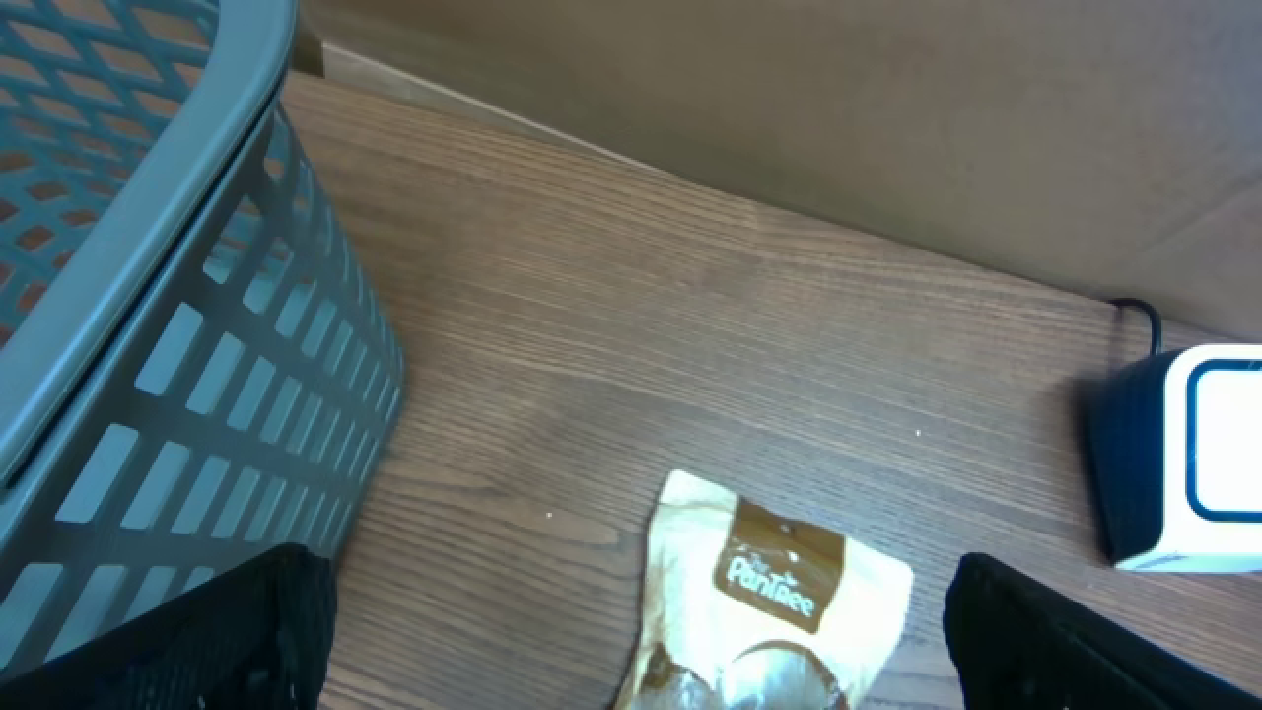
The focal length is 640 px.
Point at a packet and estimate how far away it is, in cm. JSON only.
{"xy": [773, 612], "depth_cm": 35.5}
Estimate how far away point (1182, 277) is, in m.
0.405
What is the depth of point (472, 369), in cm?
42.5
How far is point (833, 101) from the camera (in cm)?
38.3
